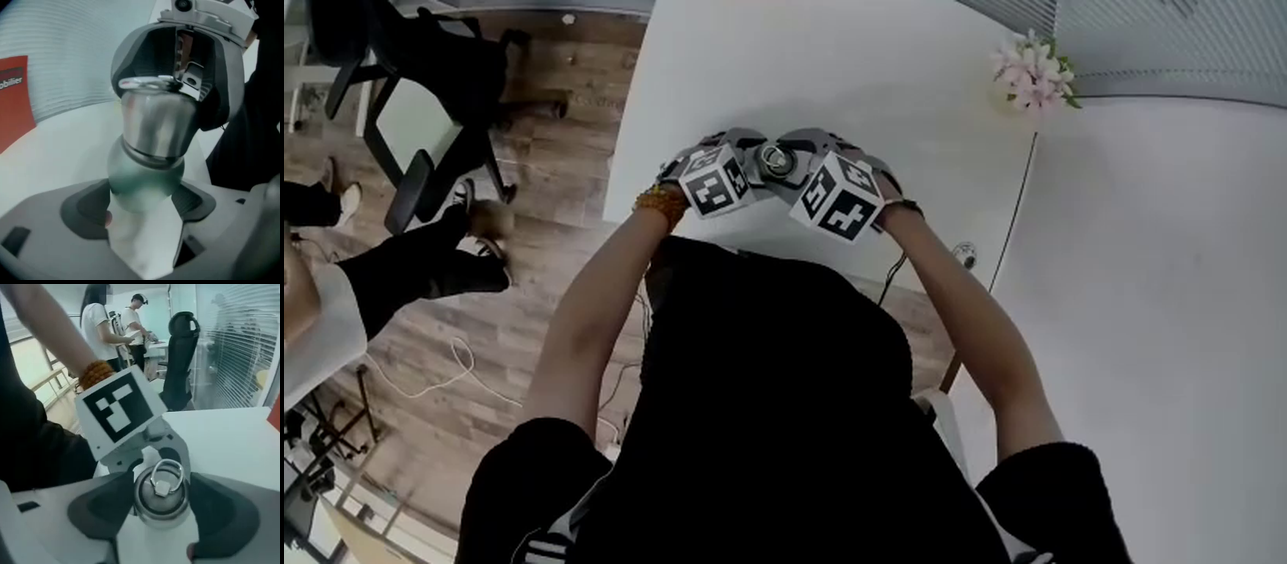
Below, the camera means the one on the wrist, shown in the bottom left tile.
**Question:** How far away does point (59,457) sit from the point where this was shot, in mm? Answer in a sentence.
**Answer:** The camera sees point (59,457) at a depth of 243 millimetres.

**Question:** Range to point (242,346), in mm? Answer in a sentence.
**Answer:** In camera coordinates, point (242,346) has a depth of 374 millimetres.

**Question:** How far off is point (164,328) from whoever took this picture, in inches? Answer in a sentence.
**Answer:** From the viewpoint of this photo, point (164,328) is 108.0 inches away.

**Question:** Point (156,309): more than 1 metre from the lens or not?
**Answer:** Yep

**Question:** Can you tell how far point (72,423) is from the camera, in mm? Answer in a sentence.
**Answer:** The depth of point (72,423) is 2095 millimetres.

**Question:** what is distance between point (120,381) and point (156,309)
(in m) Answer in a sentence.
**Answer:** The distance separating point (120,381) and point (156,309) is roughly 4.042 metres.

